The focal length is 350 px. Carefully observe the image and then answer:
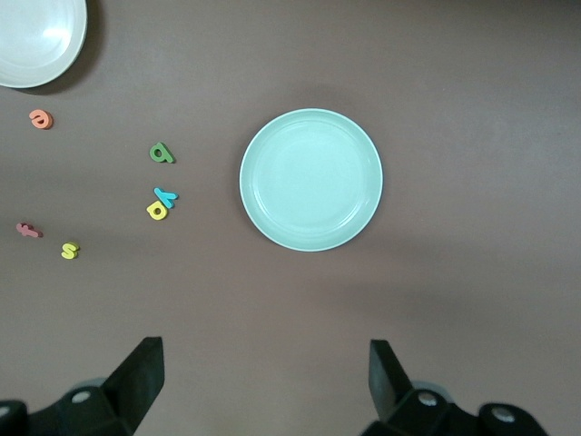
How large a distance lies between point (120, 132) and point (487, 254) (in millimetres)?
574

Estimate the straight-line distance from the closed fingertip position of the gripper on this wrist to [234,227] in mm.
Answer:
376

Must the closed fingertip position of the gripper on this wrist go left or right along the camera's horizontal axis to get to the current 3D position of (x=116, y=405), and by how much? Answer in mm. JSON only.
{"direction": "left", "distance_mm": 46}

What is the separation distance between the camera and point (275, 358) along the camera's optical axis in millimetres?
574

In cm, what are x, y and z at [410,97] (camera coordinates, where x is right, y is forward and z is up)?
(16.4, 48.7, 17.0)

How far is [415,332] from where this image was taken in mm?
562

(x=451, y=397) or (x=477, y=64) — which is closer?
(x=477, y=64)

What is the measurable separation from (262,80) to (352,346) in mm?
430

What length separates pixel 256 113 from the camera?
0.49 m

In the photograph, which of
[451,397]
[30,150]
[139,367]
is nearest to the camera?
[139,367]

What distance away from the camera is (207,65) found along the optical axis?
1.575 feet

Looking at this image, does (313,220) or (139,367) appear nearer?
(139,367)

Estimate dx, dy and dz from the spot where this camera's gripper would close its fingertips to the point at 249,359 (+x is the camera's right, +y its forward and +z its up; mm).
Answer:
(-61, 411, -170)

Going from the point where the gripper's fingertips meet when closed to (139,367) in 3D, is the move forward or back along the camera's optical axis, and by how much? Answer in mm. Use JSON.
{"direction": "back", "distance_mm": 38}

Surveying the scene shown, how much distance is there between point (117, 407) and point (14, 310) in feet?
1.97

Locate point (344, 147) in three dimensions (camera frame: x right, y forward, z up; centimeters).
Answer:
(7.3, 49.6, 10.1)

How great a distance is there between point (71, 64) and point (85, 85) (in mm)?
30

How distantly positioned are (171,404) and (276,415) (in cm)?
18.1

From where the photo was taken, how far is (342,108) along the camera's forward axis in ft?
1.61

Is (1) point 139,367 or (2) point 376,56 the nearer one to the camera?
(1) point 139,367

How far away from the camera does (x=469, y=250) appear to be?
1.748ft

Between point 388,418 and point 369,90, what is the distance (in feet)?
1.51

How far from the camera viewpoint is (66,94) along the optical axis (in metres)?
0.49

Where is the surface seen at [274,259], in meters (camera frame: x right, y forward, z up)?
(-0.028, 0.538, -0.061)

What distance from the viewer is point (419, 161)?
506 millimetres

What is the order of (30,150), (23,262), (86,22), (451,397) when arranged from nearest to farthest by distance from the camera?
(86,22)
(30,150)
(23,262)
(451,397)

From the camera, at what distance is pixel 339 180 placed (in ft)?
1.66
